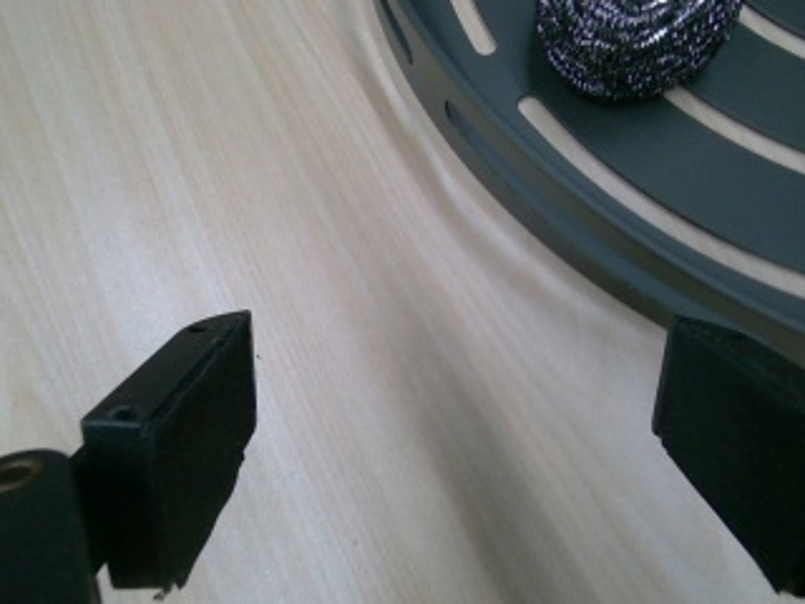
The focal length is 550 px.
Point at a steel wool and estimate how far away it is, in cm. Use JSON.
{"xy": [637, 44], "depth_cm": 15.8}
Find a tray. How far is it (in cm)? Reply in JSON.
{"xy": [750, 162], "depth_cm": 17.7}
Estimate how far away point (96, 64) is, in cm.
20.8
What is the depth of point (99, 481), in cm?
6.4
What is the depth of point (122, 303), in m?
0.185
